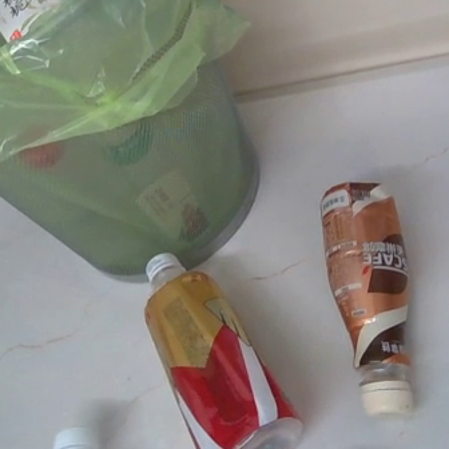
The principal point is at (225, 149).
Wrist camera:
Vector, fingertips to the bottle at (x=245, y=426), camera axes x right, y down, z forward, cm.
(1.0, 13.6, 22.5)

